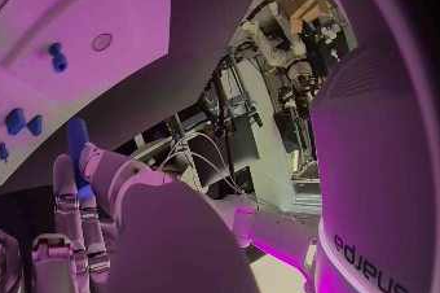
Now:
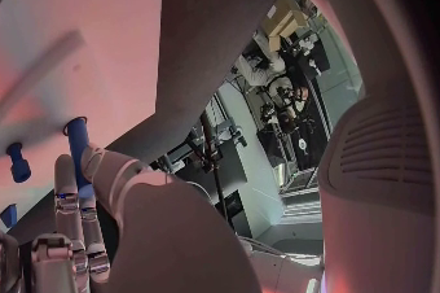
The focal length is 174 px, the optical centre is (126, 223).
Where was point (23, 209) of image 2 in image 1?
[47, 129]
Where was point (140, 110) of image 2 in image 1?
[155, 47]
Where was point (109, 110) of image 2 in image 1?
[130, 38]
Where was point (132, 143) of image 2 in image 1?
[148, 84]
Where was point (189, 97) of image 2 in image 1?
[200, 48]
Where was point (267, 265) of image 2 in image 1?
[270, 222]
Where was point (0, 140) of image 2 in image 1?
[46, 40]
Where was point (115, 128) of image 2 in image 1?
[134, 60]
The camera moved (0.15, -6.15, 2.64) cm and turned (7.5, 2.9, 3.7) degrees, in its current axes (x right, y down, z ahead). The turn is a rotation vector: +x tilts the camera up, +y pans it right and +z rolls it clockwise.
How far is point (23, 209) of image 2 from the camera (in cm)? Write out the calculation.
Match in image 1: (47, 129)
Lens distortion: too large to triangulate
Estimated depth ≈ 22.3 cm
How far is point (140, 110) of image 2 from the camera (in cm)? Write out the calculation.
Match in image 1: (155, 47)
Lens distortion: too large to triangulate
Estimated depth ≈ 19.0 cm
